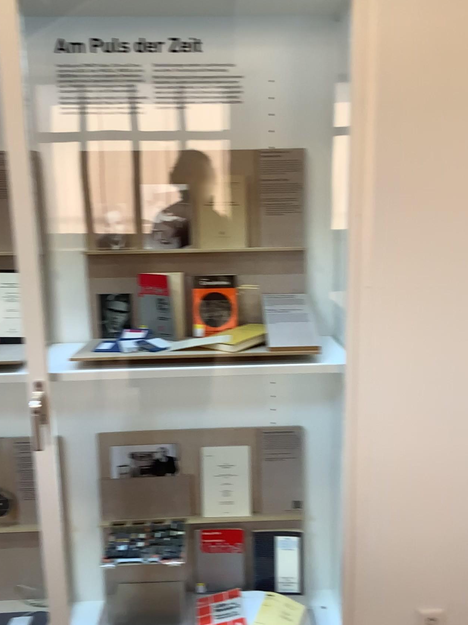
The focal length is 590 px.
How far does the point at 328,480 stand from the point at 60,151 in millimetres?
1440

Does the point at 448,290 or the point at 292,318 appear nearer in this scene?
the point at 448,290

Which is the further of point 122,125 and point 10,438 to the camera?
point 10,438

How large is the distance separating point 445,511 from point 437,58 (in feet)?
4.19

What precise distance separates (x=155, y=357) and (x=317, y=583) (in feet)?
3.48

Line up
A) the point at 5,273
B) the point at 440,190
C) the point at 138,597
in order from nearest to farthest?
the point at 440,190 → the point at 5,273 → the point at 138,597

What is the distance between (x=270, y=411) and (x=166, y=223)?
75cm

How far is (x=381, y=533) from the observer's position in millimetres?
1769

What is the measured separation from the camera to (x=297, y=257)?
6.47ft

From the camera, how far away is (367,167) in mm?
1551

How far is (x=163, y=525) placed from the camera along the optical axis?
2.07 m

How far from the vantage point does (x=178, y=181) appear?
1.91 meters

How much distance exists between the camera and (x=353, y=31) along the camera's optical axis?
150cm

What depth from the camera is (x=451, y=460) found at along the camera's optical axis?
1.74 m

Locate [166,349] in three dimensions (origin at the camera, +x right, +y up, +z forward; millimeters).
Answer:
(-195, -107, 1730)

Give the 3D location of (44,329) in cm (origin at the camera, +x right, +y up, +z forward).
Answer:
(-64, -6, 199)

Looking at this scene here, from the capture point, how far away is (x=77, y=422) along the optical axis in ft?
6.78

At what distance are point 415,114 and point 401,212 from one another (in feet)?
0.83

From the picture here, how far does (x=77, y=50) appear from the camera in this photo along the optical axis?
183 centimetres

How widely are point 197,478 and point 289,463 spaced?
12.9 inches

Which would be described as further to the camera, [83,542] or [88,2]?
[83,542]

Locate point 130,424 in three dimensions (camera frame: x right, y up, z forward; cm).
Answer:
(-36, -39, 207)

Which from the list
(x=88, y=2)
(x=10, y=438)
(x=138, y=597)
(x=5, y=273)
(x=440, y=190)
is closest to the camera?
(x=440, y=190)
